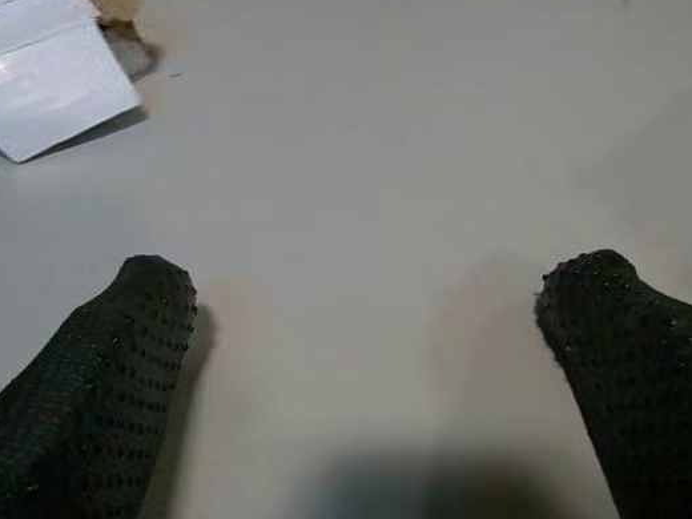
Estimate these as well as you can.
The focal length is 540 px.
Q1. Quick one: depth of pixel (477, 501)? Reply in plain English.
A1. The distance between the camera and pixel (477, 501) comes out to 8.2 centimetres.

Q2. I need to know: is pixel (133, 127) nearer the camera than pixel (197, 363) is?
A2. no

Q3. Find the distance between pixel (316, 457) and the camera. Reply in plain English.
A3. From the viewpoint of this photo, pixel (316, 457) is 8.7 centimetres away.

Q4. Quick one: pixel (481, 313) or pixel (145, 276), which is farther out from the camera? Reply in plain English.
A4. Of the two, pixel (145, 276) and pixel (481, 313), the farther is pixel (481, 313).

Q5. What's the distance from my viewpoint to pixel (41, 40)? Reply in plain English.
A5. Pixel (41, 40) appears at a camera distance of 14.8 centimetres.

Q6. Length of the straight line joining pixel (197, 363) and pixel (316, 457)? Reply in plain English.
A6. The segment joining pixel (197, 363) and pixel (316, 457) has a length of 2.8 centimetres.

